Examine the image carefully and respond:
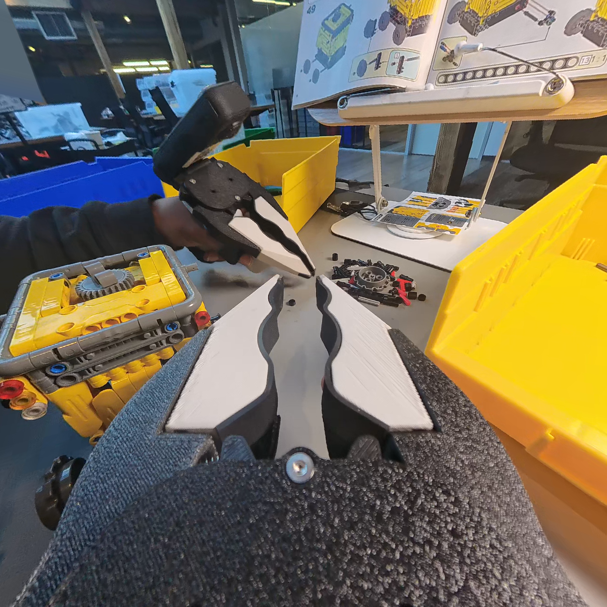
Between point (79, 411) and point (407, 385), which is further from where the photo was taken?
point (79, 411)

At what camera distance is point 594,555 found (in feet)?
0.396

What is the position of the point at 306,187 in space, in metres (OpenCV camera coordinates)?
(0.005, -0.182, 0.397)

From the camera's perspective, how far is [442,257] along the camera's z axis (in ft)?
1.051

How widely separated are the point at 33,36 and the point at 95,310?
7214mm

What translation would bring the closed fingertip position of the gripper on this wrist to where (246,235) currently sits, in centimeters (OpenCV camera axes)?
(-5.7, -5.4, 10.4)

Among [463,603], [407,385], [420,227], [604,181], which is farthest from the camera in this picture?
[420,227]

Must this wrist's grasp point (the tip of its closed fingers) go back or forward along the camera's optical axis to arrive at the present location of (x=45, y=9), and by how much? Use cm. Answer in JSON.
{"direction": "forward", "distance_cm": 387.9}

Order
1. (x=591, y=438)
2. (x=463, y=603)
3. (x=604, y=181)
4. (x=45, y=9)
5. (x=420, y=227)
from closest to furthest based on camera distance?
1. (x=463, y=603)
2. (x=591, y=438)
3. (x=604, y=181)
4. (x=420, y=227)
5. (x=45, y=9)

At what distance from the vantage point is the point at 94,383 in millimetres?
127

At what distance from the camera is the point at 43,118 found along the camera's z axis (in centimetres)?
198.0

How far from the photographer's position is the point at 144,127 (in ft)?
12.093

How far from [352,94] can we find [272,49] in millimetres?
6104

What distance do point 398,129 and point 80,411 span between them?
18.992 ft

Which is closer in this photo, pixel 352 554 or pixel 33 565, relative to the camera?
pixel 352 554

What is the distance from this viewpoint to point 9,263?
0.248 m

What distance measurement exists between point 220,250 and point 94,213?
0.144 m

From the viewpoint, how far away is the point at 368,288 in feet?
0.919

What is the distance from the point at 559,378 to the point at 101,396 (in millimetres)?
297

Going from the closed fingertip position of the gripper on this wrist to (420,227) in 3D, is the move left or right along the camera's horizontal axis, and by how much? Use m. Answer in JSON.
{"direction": "right", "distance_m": 0.169}

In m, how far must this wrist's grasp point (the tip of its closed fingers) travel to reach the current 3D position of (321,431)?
0.106

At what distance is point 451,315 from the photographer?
149mm

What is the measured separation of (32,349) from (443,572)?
160 millimetres

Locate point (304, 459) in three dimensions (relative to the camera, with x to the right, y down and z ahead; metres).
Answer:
(0.000, 0.034, 0.056)

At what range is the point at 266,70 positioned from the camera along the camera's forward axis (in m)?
4.846

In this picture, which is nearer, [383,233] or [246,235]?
[246,235]

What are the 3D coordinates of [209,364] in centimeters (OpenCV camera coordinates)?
(-3.0, 1.9, 8.0)
